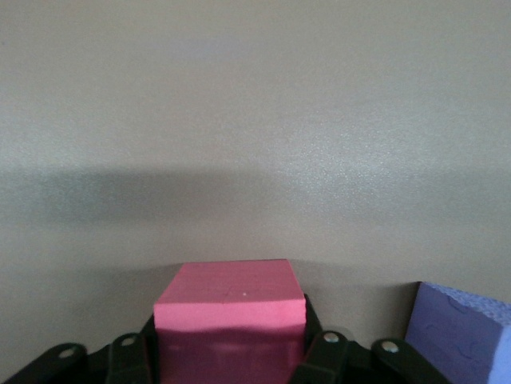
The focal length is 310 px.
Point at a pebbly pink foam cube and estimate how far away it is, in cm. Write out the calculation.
Location: (229, 318)
Endpoints: (155, 322), (305, 322)
Size in the image = 305 − 155 = 150 px
Real size ≈ 5.8 cm
Depth = focal length × real size ÷ size in the image = 310 × 5.8 ÷ 150 = 12.0 cm
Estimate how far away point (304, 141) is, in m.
0.175
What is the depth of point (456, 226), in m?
0.181
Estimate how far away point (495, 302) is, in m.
0.172
